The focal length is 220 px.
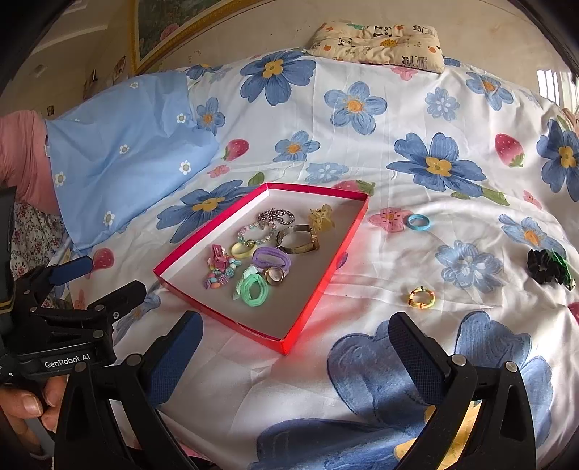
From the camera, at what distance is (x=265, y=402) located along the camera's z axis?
13.9 centimetres

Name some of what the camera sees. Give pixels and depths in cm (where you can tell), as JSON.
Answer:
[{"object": "flowered bedspread", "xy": [380, 119], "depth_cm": 53.1}, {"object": "yellow beaded ring", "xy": [421, 297]}, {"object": "red tray", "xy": [328, 269], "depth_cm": 22.4}]

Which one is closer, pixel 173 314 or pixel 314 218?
pixel 173 314

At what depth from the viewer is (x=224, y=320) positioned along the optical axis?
19.8cm

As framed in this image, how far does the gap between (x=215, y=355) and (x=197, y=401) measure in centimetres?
4.9

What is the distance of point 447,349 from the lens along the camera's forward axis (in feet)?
0.46

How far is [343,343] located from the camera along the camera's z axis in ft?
0.58

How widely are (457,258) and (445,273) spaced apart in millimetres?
43

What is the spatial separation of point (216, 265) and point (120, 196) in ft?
1.71

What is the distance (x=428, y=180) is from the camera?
0.45m

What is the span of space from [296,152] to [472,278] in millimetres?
572

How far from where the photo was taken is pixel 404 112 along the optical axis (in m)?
0.50

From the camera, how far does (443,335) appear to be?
15.5cm

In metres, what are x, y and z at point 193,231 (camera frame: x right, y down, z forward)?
(-0.196, -0.031, 0.403)

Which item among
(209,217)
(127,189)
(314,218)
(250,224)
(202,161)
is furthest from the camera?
(202,161)

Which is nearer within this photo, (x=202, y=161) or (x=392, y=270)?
(x=392, y=270)

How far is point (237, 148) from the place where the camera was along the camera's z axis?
2.432 feet

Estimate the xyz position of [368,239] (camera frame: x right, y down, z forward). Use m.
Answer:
(0.109, -0.013, 0.313)
